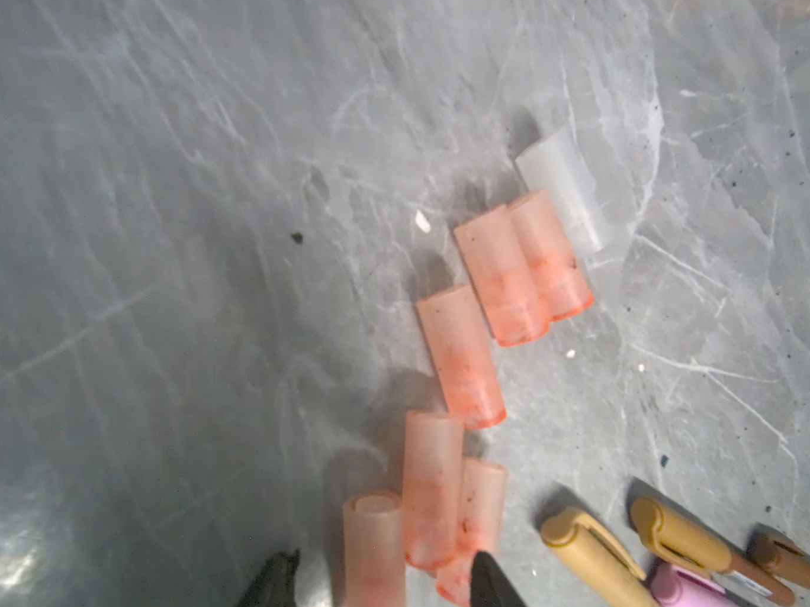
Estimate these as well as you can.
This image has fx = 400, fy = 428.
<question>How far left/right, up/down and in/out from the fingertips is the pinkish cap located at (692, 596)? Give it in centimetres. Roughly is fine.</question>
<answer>right 12 cm, then down 6 cm, then forward 4 cm</answer>
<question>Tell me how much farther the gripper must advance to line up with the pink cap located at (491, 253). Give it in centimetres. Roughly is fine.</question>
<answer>5 cm</answer>
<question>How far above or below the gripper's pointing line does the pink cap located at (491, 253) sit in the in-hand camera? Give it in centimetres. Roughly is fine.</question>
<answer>up 6 cm</answer>
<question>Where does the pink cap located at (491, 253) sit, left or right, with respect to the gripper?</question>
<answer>right</answer>
